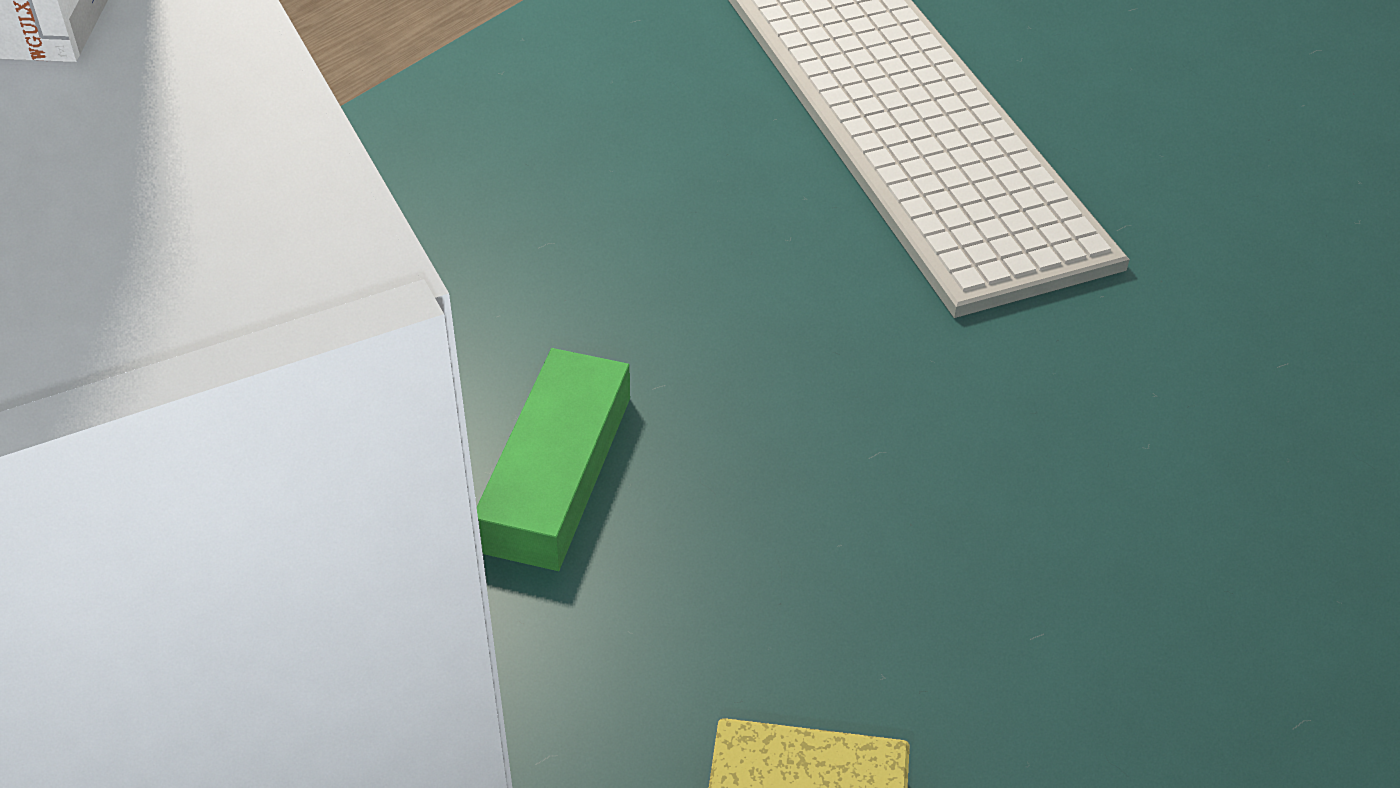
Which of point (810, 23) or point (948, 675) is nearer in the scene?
point (948, 675)

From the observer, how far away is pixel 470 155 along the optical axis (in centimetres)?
120.2

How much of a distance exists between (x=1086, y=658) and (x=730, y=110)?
0.519m

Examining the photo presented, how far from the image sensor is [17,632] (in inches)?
14.70

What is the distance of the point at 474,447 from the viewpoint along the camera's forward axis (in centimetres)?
101.1

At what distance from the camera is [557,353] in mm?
1022

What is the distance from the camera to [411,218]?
1.154 m

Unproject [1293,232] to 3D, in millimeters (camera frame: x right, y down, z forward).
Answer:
(410, -112, 1158)

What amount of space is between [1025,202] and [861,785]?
0.483 meters

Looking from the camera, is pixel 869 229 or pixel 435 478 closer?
pixel 435 478

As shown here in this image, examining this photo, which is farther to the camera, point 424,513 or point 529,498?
point 529,498

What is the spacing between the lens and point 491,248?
1134 mm

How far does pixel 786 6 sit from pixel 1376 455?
563 mm

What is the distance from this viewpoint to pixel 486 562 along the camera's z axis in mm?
951

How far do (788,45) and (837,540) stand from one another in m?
0.464

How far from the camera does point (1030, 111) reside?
4.093 ft

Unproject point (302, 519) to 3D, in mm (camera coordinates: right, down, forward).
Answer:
(-93, 29, 392)

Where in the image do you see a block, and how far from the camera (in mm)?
(553, 459), 963 mm
